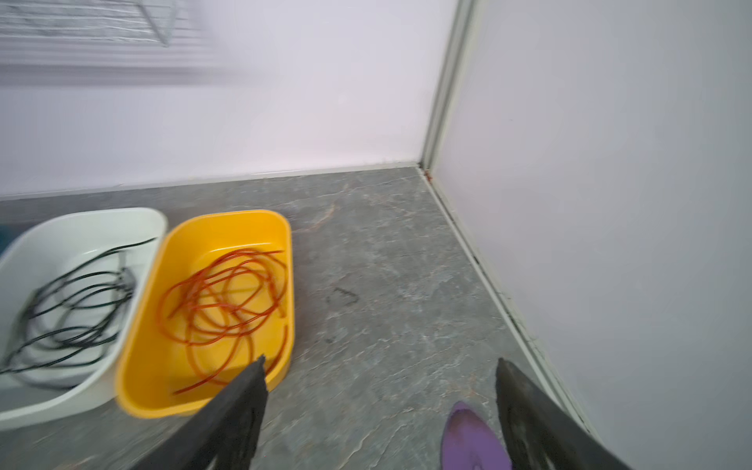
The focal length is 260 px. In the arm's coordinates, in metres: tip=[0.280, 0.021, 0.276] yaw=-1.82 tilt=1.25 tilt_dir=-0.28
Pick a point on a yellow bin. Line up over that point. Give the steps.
Yellow bin: at (155, 371)
Spot straight below the gripper: (358, 461)
Gap right in the picture ≈ -0.223 m
Gap up in the picture ≈ 0.067 m
Picture right, in the arm's axes = (cos(yaw), sin(yaw)) = (cos(-1.82), sin(-1.82)) = (-0.247, -0.969)
Picture up, in the arm's axes = (-sin(yaw), cos(yaw)) = (0.969, -0.247)
Move = gap right × picture right + gap up × picture up = -0.223 × (-0.247, -0.969) + 0.067 × (0.969, -0.247) = (0.120, 0.200) m
Goal = tip + move = (0.280, 0.021) + (0.120, 0.200) = (0.400, 0.221) m
Length of the move = √(0.120² + 0.200²) = 0.233 m
Lined up already (within 0.02 m)? 0.233 ≥ 0.02, so no
